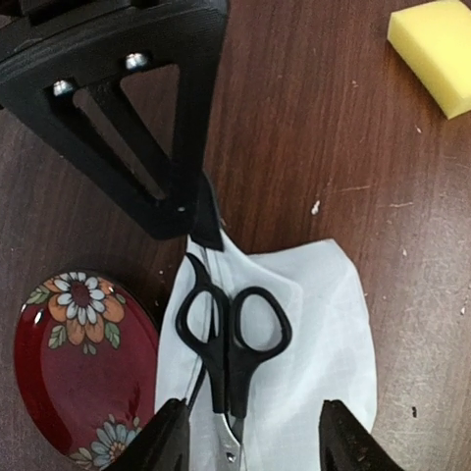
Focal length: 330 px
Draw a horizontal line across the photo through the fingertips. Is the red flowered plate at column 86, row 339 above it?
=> Yes.
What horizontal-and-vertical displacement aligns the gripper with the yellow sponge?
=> 138 millimeters right and 132 millimeters up should do it.
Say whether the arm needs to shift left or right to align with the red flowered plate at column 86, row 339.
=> Left, no doubt.
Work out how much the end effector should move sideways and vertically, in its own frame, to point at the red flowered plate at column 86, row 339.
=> Aligning the claw with the red flowered plate at column 86, row 339 in the gripper frame takes 125 millimeters left and 67 millimeters down.
